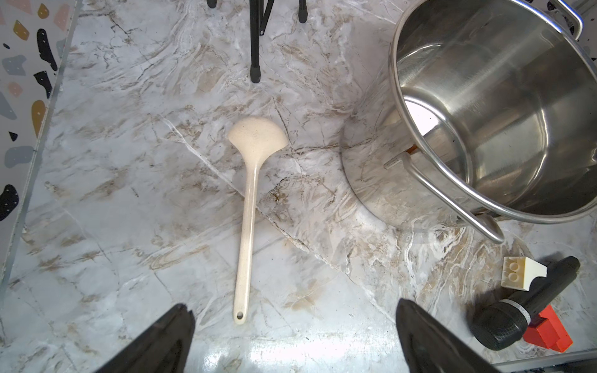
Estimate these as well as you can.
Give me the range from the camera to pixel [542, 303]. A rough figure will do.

305 mm

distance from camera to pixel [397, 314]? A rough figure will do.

97 mm

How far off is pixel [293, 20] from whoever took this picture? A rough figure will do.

413 mm

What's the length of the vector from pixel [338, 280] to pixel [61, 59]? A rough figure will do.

528 mm

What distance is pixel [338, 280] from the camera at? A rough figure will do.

306 mm

